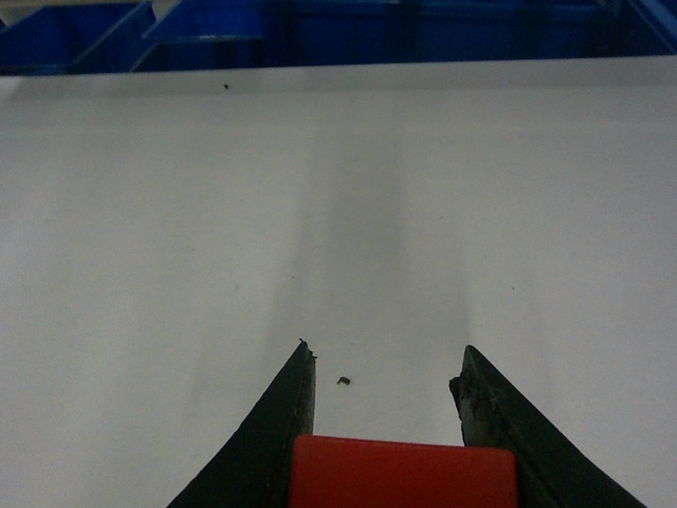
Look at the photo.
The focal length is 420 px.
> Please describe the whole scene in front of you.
Two dark gripper fingers reach in from the bottom edge, with a red object between them. Beyond them is a mostly bare, pale surface with a few small dark specks on it. Blue bins or containers line the far edge.
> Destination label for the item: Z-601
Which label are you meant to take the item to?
The item should go to Z-601.
> How far back from the lens is point column 308, row 488 (centimetres)? Leave out the unit.
6.4
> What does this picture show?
It shows a red object between the dark fingers of a gripper, over a pale surface with blue containers at the back.
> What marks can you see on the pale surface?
A few small dark specks
